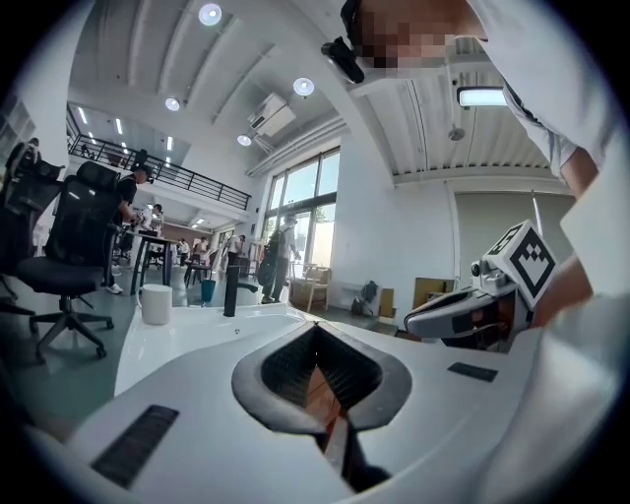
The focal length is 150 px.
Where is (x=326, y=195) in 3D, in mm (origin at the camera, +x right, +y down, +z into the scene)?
(342, -1654, 4385)

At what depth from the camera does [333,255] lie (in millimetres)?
3539

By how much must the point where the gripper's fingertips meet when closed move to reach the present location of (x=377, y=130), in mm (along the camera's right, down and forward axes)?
(916, -1818, 1640)

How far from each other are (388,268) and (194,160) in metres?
7.95

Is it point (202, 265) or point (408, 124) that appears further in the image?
point (202, 265)

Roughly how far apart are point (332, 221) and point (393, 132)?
266.4 centimetres

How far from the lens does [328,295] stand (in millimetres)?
3017

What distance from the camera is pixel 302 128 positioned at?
4984 mm

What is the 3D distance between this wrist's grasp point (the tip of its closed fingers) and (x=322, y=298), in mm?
3135

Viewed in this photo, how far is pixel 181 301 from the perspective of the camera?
1644 millimetres

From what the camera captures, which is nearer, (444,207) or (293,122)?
(444,207)

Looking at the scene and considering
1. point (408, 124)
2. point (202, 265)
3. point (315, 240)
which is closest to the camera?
point (408, 124)

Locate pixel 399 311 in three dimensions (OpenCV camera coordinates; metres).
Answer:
(1.586, 1.183, 2.458)

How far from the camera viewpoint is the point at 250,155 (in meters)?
6.60

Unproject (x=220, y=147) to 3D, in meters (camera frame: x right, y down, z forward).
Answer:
(-4.373, -4.749, 5.380)

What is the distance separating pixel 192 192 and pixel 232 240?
262.7 cm

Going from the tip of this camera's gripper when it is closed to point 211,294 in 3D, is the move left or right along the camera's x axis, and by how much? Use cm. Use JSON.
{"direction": "left", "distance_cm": 163.3}

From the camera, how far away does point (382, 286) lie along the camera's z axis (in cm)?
273.9

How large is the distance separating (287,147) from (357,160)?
3.14 metres

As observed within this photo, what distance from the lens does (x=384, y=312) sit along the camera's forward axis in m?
2.58

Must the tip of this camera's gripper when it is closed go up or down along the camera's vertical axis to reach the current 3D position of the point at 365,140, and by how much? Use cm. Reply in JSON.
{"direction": "up", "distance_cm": 159.6}

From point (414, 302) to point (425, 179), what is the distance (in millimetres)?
2376

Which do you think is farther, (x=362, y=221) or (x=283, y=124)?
(x=283, y=124)

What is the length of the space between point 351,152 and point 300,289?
390.2cm

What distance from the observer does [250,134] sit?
521.3cm

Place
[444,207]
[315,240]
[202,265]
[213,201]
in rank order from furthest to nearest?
[213,201] → [315,240] → [202,265] → [444,207]

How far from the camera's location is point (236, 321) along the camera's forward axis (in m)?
0.47
